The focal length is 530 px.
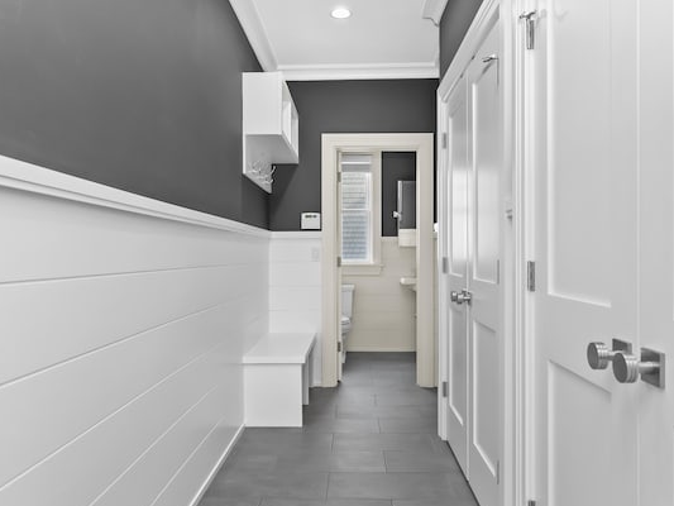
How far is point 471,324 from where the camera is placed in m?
2.49

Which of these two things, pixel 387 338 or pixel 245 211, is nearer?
pixel 245 211

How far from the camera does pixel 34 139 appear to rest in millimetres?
1176

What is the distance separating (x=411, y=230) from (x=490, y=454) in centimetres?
386

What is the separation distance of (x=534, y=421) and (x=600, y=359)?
0.64 metres

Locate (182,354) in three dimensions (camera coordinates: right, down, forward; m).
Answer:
(-0.61, 0.40, 2.12)

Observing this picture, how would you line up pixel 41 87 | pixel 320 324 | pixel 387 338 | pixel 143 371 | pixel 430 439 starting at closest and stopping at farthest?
pixel 41 87
pixel 143 371
pixel 430 439
pixel 320 324
pixel 387 338

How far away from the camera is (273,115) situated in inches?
137

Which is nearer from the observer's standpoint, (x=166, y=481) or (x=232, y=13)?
(x=166, y=481)

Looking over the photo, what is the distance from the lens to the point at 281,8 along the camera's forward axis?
10.9 feet

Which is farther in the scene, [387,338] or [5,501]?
[387,338]

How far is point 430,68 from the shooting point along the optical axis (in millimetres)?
4360

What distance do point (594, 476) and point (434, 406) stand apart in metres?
2.59

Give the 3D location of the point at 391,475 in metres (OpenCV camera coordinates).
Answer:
(0.27, 1.09, 2.62)

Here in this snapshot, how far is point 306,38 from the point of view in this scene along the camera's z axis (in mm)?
3805

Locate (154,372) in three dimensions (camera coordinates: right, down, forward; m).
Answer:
(-0.62, 0.40, 1.82)

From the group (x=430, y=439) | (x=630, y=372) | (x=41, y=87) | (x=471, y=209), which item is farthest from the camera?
(x=430, y=439)

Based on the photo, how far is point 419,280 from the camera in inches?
172

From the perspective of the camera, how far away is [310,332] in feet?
14.3

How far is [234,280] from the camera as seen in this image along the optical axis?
309 centimetres

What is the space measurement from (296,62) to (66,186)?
3.42 meters

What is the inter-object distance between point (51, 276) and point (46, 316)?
88 mm

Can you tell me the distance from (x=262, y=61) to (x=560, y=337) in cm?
329
